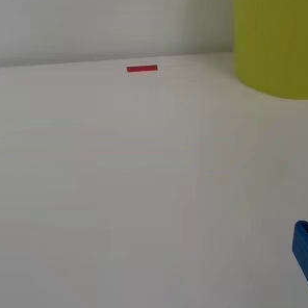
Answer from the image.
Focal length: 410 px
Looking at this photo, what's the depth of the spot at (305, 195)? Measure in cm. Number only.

37.3

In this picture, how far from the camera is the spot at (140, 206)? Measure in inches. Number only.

14.5

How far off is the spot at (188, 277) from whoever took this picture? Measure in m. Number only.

0.308

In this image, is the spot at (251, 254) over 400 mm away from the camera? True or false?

False.

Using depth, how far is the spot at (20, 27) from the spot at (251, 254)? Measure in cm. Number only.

47.5

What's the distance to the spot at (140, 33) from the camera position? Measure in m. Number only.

0.621

